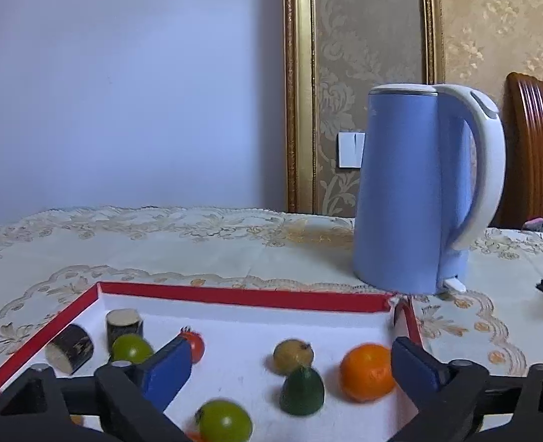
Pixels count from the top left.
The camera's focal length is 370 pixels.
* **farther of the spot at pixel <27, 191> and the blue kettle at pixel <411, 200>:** the spot at pixel <27, 191>
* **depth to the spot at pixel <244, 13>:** 935 mm
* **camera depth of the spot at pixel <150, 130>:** 1040 mm
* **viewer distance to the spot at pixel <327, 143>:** 936 mm
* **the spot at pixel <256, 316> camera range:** 351 mm
